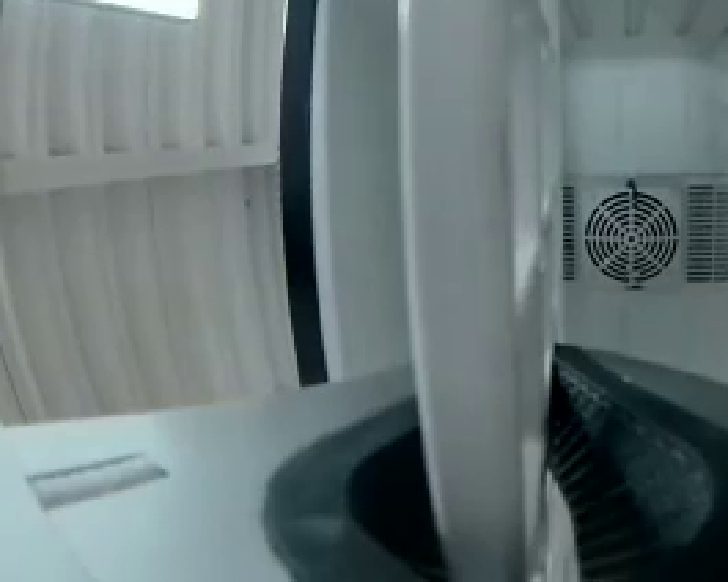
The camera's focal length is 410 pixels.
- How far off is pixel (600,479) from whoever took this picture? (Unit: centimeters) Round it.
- 9 cm
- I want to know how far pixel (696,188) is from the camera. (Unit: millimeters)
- 180 mm
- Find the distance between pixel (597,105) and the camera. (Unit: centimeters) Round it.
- 19 cm
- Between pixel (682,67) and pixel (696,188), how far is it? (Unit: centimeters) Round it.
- 7 cm
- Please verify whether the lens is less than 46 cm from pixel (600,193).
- yes
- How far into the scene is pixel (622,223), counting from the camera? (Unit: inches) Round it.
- 8 in
